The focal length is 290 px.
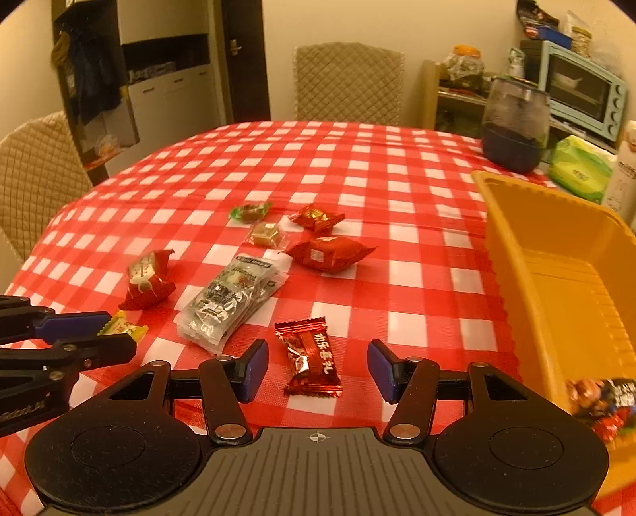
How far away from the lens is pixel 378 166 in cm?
39.4

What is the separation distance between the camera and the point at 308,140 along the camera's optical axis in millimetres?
476

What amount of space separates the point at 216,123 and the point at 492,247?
3252mm

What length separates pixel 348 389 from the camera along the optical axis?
0.167 metres

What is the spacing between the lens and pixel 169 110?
2.041 m

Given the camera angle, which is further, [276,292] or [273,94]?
[273,94]

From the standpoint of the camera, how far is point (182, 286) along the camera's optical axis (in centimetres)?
23.5

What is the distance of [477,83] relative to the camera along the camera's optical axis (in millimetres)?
833

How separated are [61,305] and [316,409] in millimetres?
270

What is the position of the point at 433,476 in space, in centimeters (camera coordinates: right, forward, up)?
(2.2, 4.2, -3.7)

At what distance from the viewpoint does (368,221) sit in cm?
29.1

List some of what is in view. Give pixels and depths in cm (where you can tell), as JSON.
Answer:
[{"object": "orange tray", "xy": [557, 254], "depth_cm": 24.6}, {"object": "dark red candy", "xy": [309, 359], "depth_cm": 16.9}, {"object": "dark wrapped snack", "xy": [604, 401]}, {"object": "silver packet", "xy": [229, 297], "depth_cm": 19.6}]

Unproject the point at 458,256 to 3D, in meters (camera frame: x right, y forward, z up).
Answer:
(0.129, 0.250, 0.016)

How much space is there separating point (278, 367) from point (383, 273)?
114mm

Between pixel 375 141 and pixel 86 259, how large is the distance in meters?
0.475

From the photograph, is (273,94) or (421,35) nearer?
(421,35)

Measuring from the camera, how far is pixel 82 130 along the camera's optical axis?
4.943 ft

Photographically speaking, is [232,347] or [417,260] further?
[417,260]
